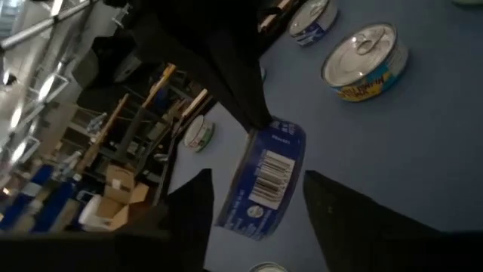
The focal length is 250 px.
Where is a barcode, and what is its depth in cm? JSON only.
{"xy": [274, 176], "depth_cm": 13.5}
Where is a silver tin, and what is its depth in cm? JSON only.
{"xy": [364, 64], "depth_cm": 24.5}
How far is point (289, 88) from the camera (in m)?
0.400
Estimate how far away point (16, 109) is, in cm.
405.1
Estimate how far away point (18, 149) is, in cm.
408.9
